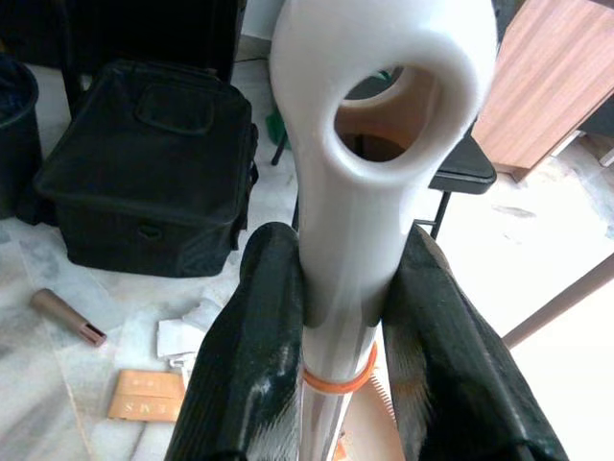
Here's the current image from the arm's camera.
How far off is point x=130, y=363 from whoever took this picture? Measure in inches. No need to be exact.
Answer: I'd estimate 29 in.
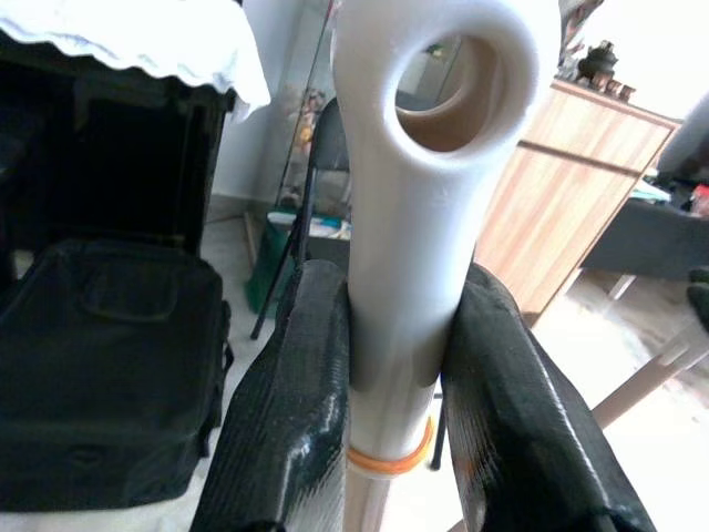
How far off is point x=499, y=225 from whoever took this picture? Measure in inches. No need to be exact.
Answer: I'd estimate 52 in.
